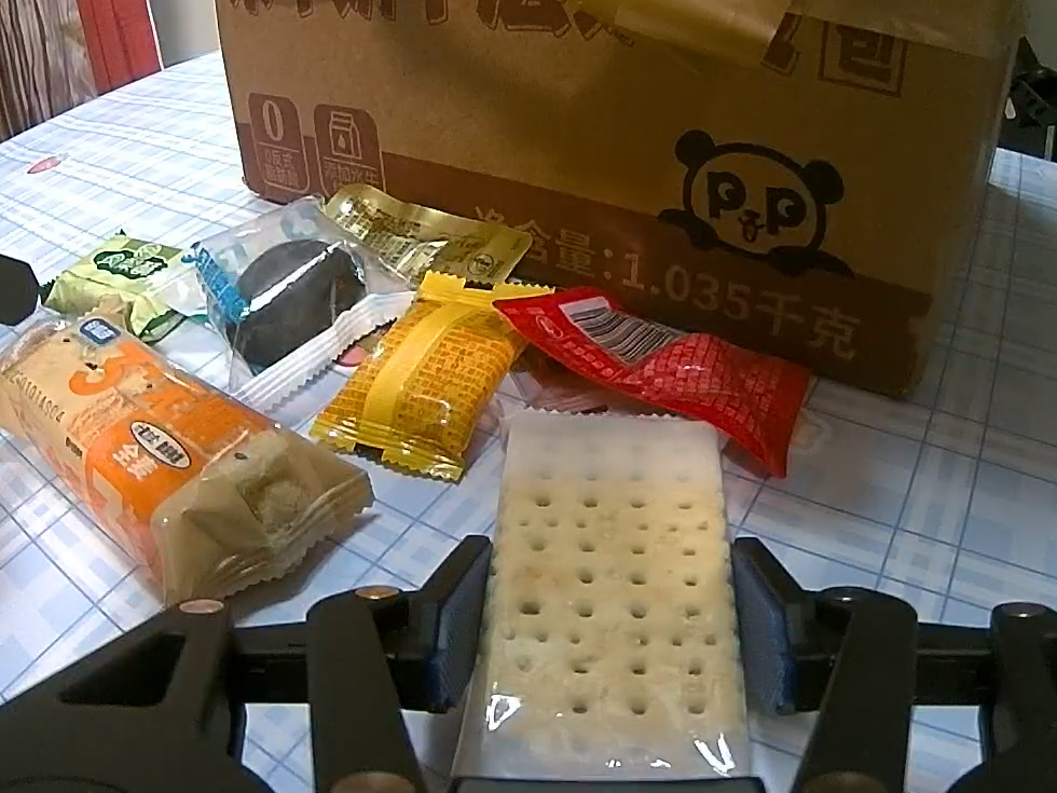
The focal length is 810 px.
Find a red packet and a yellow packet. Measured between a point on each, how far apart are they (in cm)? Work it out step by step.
Red packet: at (711, 380), depth ≈ 20.1 cm
Yellow packet: at (411, 405), depth ≈ 20.1 cm
Difference in the image plane ≈ 7.6 cm
Depth difference = 20.1 − 20.1 = 0.0 cm
Straight-line distance = √(difference in the image plane² + depth difference²) = √(7.6² + 0.0²) = 7.6 cm
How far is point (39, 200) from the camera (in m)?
0.352
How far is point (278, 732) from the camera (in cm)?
13.2
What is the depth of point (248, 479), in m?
0.159
